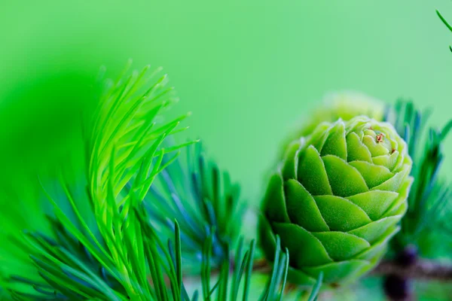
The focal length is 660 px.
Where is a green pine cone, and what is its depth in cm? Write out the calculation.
Position in the image: (337, 200)
Endpoints: (289, 280), (383, 123)
Size in the image = √((383 − 289)² + (280 − 123)²) = 183 px
Actual size ≈ 2.6 cm
Distance = focal length × actual size ÷ size in the image = 660 × 2.6 ÷ 183 = 9.4 cm
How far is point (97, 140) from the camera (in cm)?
8.4
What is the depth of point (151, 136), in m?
0.086
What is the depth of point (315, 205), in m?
0.094
